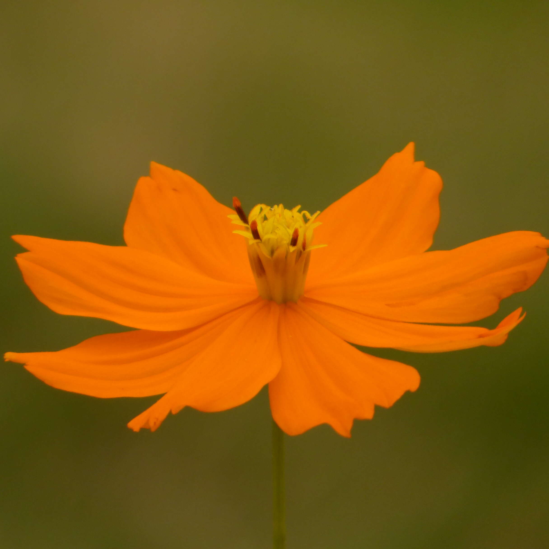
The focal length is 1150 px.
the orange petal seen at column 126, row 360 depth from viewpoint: 11.4 cm.
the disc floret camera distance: 11.7 cm.
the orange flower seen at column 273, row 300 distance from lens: 12.0 cm.
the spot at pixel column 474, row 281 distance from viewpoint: 11.9 cm.
